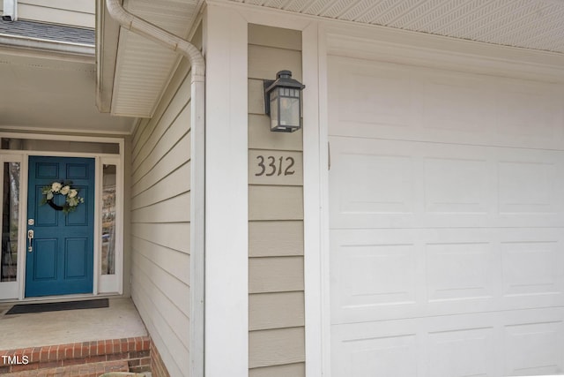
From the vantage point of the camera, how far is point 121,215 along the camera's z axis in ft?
18.0

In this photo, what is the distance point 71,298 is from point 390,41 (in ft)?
15.9

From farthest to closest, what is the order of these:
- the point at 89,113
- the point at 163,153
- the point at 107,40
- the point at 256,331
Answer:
the point at 89,113 > the point at 163,153 > the point at 107,40 > the point at 256,331

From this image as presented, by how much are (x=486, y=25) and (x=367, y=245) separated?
4.07ft

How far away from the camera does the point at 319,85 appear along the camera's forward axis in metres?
2.04

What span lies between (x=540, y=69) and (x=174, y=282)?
2.55 meters

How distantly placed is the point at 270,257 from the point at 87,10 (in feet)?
12.5

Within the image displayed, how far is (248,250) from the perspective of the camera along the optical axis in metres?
1.88

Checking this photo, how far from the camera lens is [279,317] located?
1903mm

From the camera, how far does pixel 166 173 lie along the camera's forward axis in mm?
2914

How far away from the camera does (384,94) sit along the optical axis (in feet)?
7.66

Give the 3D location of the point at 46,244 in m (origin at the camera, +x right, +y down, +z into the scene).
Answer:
(-2.90, 0.68, 5.30)

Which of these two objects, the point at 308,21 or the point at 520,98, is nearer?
the point at 308,21

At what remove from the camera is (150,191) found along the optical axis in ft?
12.3

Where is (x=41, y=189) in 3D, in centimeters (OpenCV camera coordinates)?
(-296, 1, 531)

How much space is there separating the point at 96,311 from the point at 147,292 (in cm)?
119

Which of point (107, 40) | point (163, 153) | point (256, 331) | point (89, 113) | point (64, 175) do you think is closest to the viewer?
point (256, 331)

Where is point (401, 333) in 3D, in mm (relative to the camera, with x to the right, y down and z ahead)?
(629, 761, 2268)

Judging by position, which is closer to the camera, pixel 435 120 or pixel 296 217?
pixel 296 217

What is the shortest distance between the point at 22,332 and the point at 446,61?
158 inches

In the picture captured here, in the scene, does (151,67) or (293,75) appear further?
(151,67)

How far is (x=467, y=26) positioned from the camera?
2131mm

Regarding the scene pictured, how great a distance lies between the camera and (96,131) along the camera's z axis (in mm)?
5469
